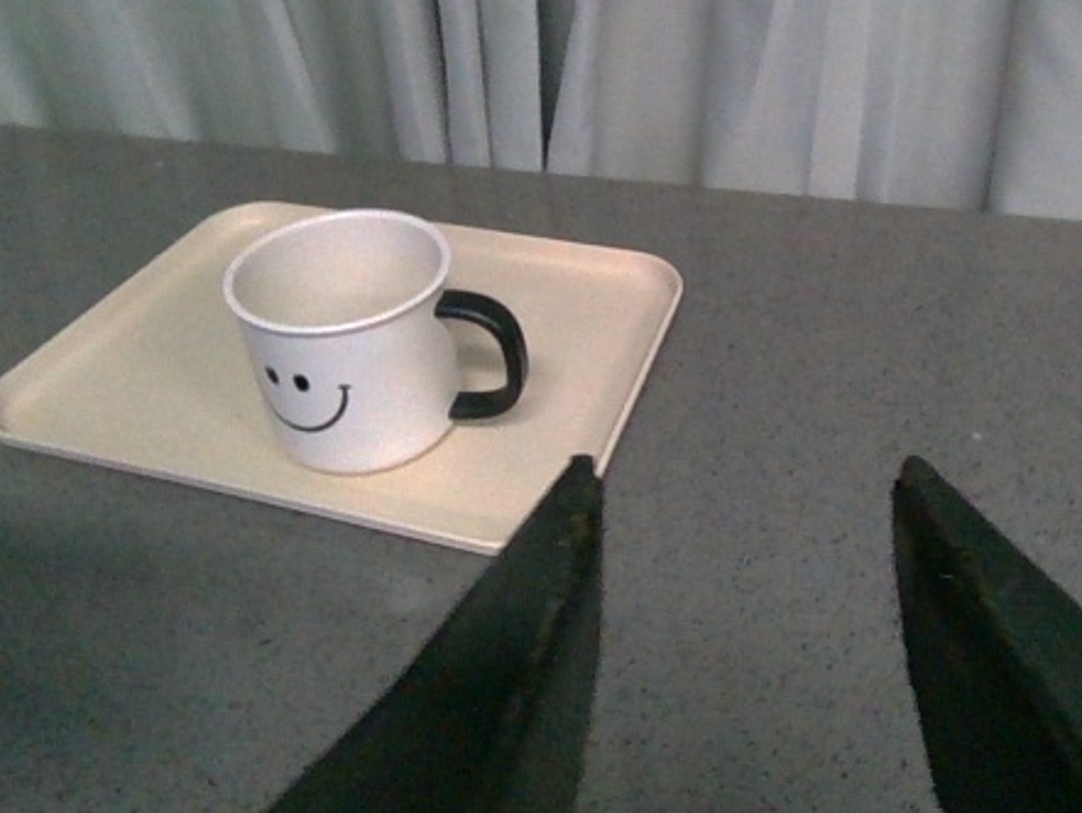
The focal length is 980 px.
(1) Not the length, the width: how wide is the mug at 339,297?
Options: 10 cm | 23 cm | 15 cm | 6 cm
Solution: 10 cm
